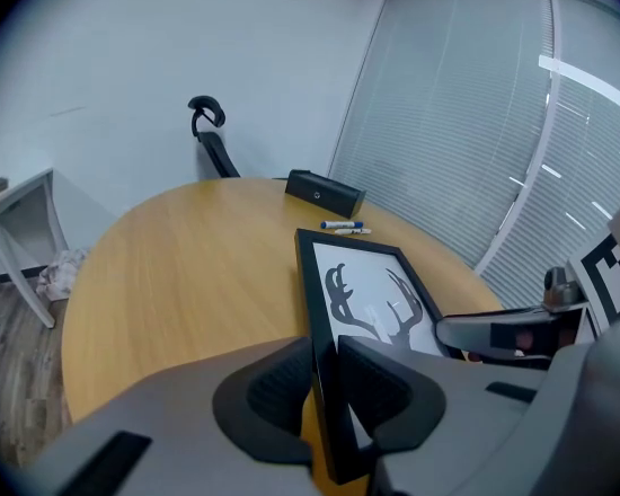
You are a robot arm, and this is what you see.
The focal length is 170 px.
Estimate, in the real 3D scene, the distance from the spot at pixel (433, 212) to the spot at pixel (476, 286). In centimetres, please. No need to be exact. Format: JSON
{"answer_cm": 48}
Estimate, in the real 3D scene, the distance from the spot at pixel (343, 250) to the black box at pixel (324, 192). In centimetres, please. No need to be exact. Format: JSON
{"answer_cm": 41}
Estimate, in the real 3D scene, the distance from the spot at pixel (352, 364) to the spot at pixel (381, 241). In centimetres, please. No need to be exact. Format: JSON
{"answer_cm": 39}
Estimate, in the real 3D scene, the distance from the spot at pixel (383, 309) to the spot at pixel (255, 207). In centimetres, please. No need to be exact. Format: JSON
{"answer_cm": 39}
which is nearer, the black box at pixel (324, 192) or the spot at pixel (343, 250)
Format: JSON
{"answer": "spot at pixel (343, 250)"}
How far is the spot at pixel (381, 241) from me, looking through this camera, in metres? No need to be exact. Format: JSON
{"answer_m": 0.43}
